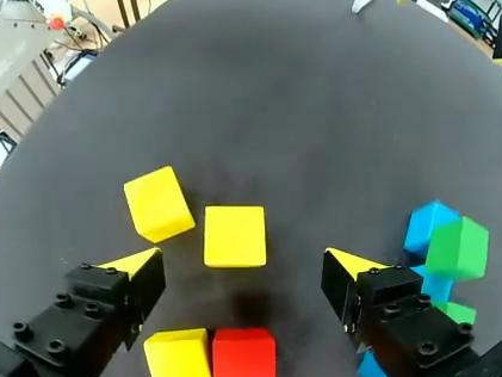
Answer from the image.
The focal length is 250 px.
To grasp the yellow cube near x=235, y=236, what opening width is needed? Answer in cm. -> Somewhere near 2.9 cm.
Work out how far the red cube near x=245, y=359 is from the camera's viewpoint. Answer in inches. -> About 3.5 in from the camera.
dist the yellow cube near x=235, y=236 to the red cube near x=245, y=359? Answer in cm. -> Around 6.2 cm.
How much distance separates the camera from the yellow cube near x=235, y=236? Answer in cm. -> Its depth is about 11.8 cm.
